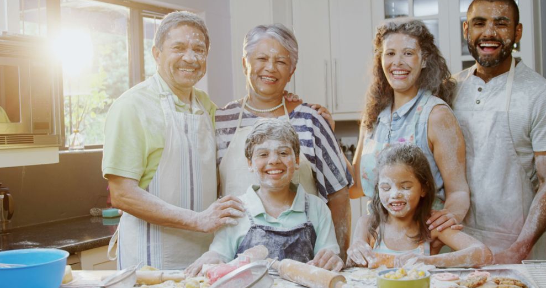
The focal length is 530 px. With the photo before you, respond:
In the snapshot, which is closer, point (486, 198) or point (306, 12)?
point (486, 198)

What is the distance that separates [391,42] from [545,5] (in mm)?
1962

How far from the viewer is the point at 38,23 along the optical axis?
276 cm

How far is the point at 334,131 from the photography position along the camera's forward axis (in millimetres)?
4048

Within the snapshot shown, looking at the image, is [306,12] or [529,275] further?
[306,12]

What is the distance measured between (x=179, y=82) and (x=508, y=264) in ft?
3.65

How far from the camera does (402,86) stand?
1691 millimetres

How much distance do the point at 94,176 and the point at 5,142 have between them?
808mm

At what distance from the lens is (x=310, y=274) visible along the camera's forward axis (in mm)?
1264

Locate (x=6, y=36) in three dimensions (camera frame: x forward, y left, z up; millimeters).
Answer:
(2043, 1015, 412)

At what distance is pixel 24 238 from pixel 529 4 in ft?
9.47

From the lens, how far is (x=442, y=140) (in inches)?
64.5

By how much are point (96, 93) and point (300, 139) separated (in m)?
1.88

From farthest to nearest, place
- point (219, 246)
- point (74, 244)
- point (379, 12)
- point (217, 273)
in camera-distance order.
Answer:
point (379, 12)
point (74, 244)
point (219, 246)
point (217, 273)

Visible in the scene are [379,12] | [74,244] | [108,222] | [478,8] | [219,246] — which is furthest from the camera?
[379,12]

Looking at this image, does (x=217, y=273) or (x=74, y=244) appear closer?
(x=217, y=273)

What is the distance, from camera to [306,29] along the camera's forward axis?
359 cm

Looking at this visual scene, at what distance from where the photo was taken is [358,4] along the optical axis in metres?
3.46

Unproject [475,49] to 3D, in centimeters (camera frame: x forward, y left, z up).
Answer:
(182, -70, 32)

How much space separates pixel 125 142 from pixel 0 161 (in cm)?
82

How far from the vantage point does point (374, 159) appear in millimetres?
1707

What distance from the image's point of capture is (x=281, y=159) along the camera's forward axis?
1.52 metres

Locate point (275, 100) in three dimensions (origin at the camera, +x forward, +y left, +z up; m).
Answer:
(1.80, -0.01, 0.15)
